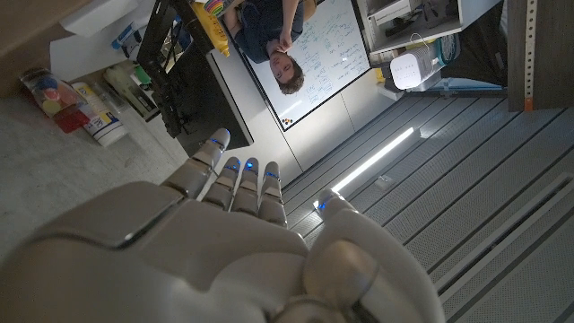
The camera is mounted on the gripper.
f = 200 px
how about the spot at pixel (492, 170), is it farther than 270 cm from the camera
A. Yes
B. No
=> B
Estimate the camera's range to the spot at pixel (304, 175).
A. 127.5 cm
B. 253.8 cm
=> B
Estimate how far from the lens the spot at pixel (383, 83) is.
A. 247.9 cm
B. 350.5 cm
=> A
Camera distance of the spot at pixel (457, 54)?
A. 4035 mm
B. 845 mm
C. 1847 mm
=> C
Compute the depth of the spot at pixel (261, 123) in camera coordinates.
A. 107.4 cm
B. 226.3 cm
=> B
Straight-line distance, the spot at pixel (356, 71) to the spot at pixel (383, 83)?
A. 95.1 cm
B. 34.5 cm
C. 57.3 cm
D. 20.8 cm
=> C
